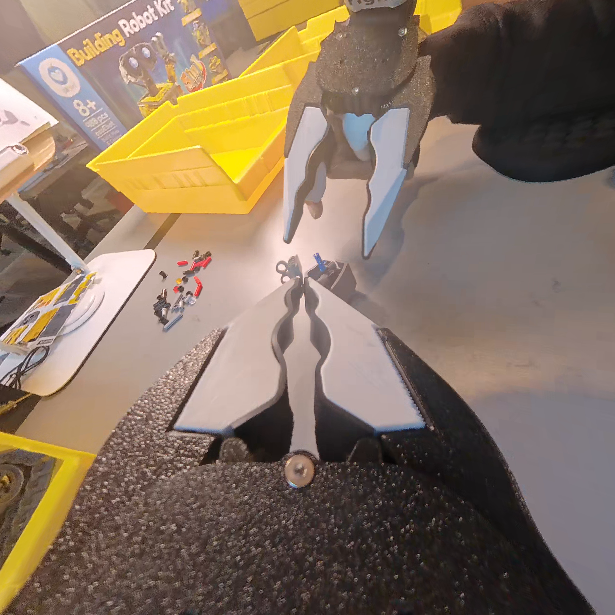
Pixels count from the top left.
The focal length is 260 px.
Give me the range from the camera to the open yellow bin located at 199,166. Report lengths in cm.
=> 31.5cm
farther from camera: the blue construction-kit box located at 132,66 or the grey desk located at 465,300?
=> the blue construction-kit box
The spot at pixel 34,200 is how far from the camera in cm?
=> 142.4cm
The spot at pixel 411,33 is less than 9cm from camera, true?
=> no
